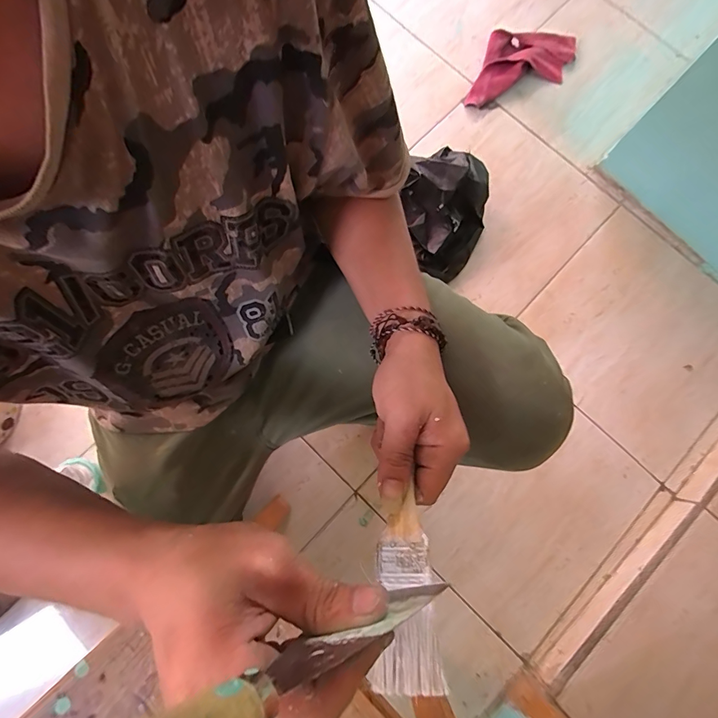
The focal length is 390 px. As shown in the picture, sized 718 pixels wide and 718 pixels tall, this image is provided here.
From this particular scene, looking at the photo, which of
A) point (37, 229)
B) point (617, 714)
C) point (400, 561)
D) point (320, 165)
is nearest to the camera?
point (37, 229)

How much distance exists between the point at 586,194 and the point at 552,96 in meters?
0.251

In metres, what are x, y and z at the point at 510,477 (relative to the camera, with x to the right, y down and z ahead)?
(0.269, 0.209, 0.695)

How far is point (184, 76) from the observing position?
0.174 metres

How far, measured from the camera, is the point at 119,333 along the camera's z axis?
0.925 feet

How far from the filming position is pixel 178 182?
20.9 centimetres

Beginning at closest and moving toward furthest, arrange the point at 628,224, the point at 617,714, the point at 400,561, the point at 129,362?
the point at 400,561 → the point at 129,362 → the point at 617,714 → the point at 628,224

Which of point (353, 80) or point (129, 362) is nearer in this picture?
point (353, 80)

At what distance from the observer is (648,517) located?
2.260 ft

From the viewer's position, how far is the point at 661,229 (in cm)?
80.9

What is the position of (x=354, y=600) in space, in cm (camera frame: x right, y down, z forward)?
(-0.2, 10.8, 17.5)

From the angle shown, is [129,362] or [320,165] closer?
[320,165]

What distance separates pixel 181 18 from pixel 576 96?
99.3 cm

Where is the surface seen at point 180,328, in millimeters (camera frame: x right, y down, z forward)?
(-141, -24, 308)

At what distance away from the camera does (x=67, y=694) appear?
0.334m

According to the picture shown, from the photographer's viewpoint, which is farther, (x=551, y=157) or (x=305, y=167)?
(x=551, y=157)

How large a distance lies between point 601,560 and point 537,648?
0.185 meters

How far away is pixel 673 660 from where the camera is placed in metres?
0.624

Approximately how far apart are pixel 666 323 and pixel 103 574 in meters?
0.971

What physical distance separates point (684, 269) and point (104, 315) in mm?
1008

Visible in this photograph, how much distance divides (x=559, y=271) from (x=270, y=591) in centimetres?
78.5

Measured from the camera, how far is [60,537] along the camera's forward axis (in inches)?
8.09

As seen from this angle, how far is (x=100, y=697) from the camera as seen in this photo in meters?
0.328
